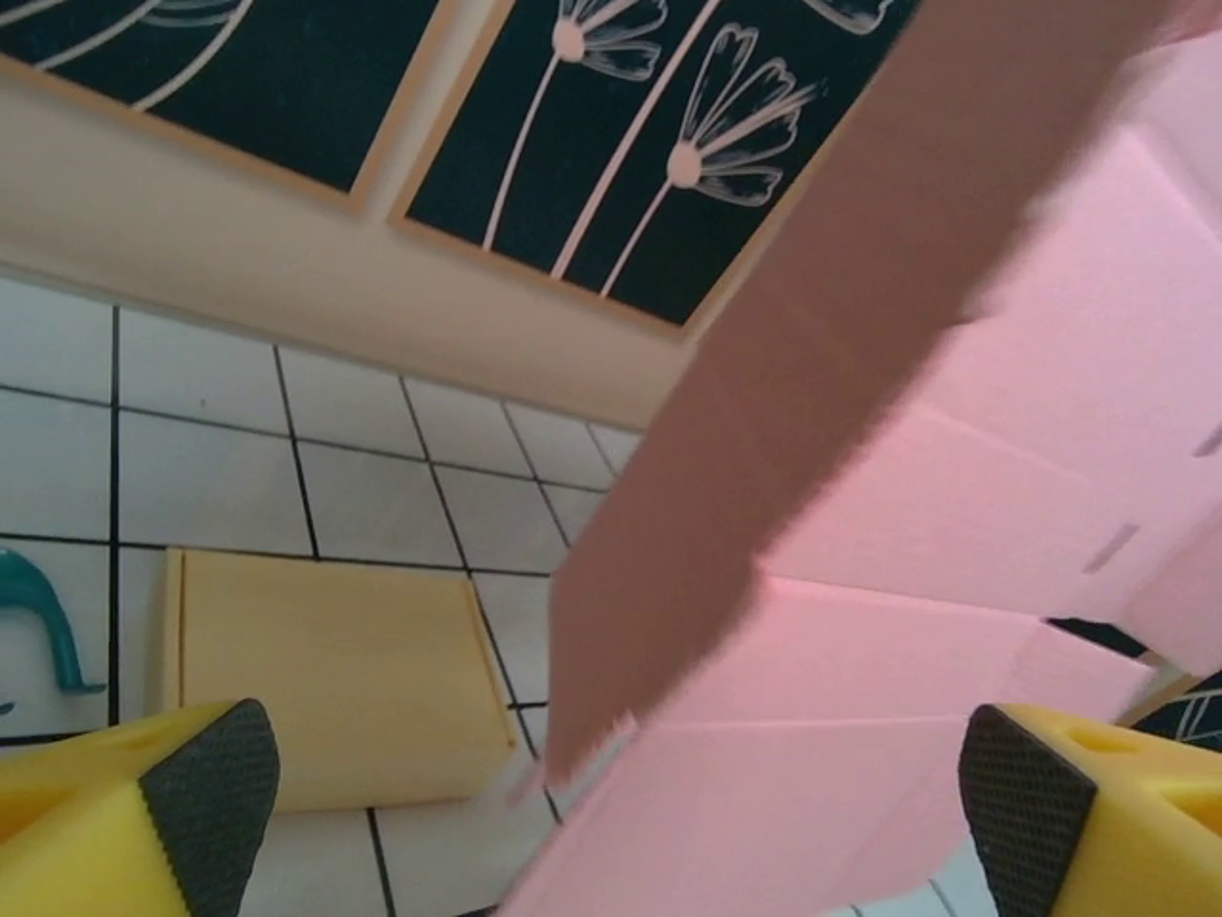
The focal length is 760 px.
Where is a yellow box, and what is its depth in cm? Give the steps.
Position in the image: (367, 663)
Edge pixels: (153, 672), (505, 703)
Size in the image = sqrt((505 - 153)^2 + (703 - 672)^2) = 353 px
Physical size ≈ 15.4 cm
Depth = focal length * physical size / size in the image = 760 * 15.4 / 353 = 33.2 cm
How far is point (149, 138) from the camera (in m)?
0.46
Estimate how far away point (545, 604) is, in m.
0.51
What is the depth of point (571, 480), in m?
0.65
